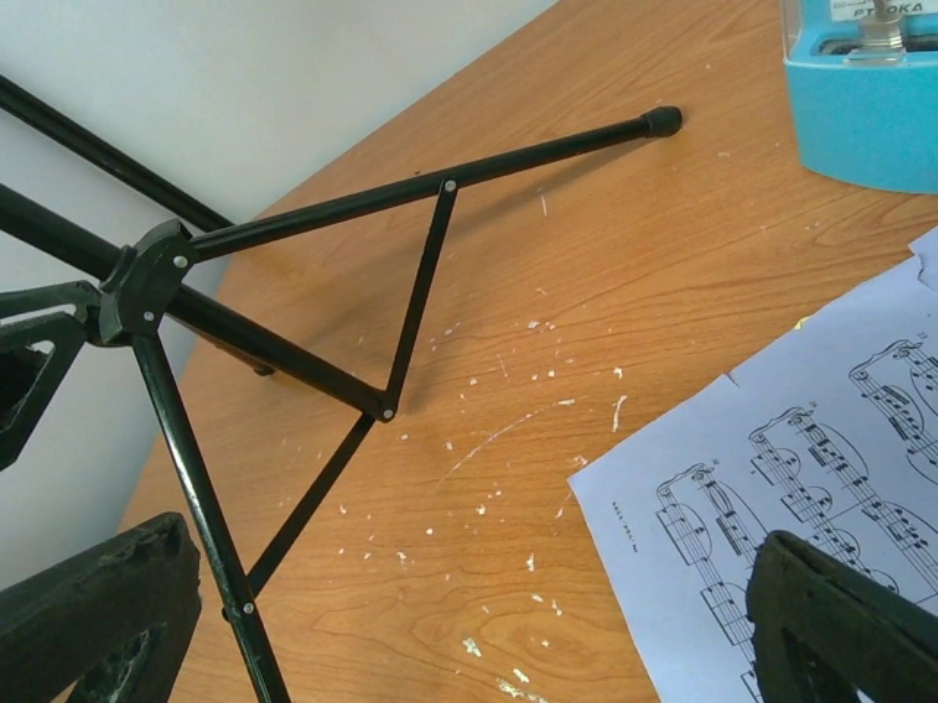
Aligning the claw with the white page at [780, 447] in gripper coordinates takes 13 centimetres to the right and 7 centimetres down.
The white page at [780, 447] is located 19 centimetres from the end effector's fingertips.
